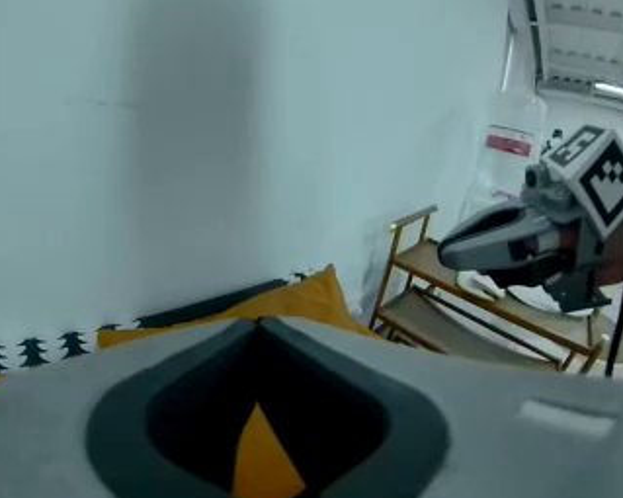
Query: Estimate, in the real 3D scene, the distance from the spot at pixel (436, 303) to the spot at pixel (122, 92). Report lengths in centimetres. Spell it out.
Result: one hundred twenty-six centimetres
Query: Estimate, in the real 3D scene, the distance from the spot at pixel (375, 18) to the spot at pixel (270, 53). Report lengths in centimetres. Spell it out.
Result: thirty-eight centimetres
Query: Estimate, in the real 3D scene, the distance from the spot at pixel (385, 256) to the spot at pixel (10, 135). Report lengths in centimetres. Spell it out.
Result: one hundred twenty centimetres
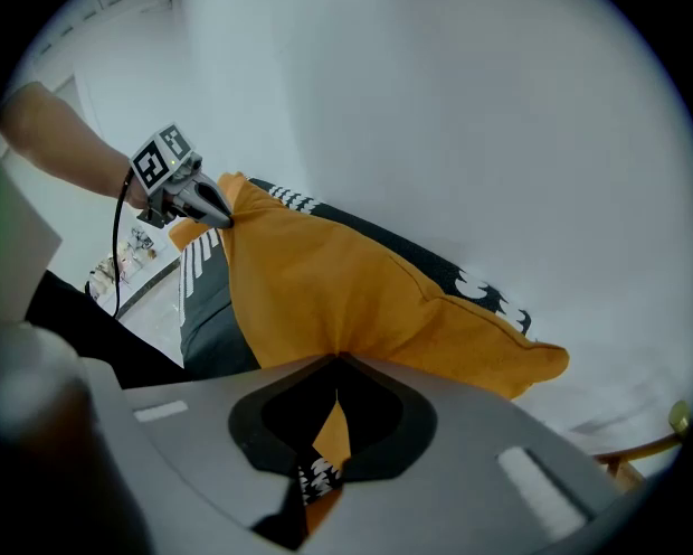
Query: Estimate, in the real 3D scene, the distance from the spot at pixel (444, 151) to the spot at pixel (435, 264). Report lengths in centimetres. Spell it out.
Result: sixteen centimetres
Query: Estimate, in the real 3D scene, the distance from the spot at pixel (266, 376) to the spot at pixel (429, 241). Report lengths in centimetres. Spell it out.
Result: twenty-seven centimetres
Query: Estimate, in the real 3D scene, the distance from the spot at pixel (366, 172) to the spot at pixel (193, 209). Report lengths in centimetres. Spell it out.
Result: twenty-nine centimetres
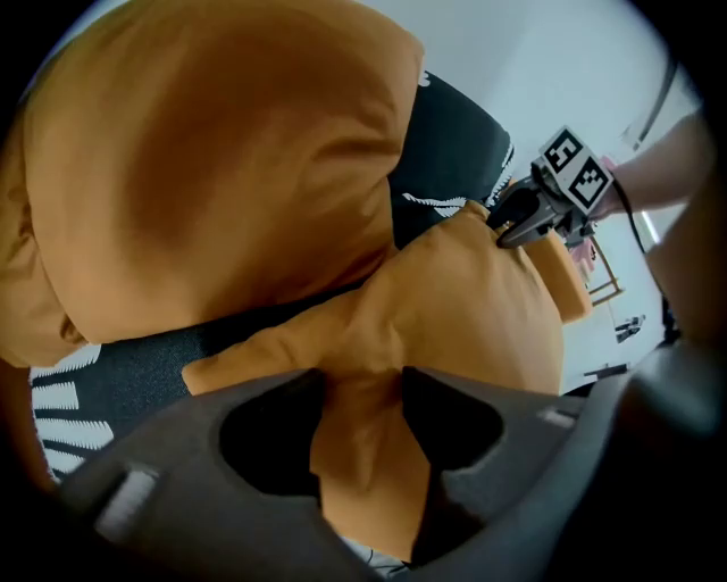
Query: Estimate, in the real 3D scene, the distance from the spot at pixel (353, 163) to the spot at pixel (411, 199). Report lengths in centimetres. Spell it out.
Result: twenty-nine centimetres
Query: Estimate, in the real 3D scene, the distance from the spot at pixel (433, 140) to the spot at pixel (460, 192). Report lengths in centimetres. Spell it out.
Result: twenty-one centimetres
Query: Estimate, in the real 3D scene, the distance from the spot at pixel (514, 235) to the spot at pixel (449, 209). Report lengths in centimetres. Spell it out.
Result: thirty centimetres
